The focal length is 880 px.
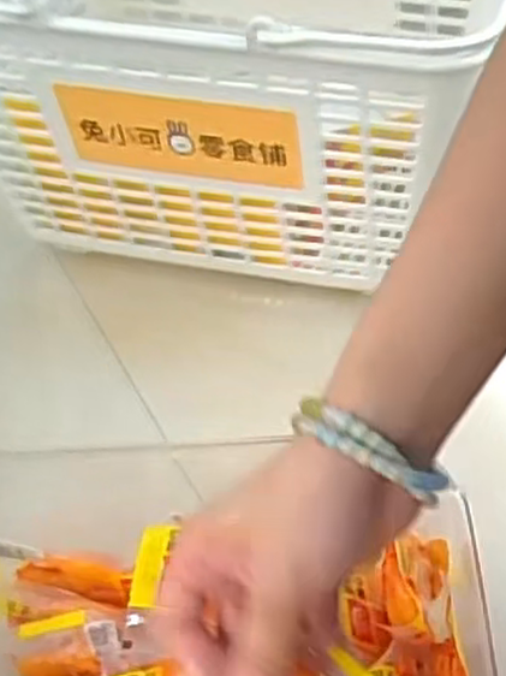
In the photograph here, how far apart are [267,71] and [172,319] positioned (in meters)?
0.239

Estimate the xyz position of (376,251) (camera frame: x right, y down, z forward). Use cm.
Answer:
(9.4, -6.4, 67.2)

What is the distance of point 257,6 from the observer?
0.865 m

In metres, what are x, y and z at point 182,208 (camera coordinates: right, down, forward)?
(-0.051, -0.095, 0.701)

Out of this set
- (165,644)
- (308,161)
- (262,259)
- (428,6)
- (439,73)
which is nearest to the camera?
(165,644)

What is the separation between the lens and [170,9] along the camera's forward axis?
2.915 ft

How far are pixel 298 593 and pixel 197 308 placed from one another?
470 mm

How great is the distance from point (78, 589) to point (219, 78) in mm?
329

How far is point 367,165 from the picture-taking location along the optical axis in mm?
613

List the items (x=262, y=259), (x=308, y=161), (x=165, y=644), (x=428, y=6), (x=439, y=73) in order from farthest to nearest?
(x=428, y=6)
(x=262, y=259)
(x=308, y=161)
(x=439, y=73)
(x=165, y=644)

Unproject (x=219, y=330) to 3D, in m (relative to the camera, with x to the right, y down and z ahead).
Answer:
(-0.025, -0.005, 0.729)

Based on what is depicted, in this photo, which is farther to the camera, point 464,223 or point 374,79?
point 374,79

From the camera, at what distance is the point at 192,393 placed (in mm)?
694

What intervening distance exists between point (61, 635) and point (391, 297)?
0.278 metres

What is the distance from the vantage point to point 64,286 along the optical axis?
2.530 feet

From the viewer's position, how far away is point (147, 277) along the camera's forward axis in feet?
2.537

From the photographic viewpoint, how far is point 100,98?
2.122 ft

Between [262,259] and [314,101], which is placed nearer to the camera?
[314,101]

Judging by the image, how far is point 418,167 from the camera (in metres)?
0.600

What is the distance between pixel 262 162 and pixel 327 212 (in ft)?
0.189

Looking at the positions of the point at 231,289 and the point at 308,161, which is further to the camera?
the point at 231,289

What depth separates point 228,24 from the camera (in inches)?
33.99

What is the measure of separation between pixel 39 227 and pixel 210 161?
19.0cm
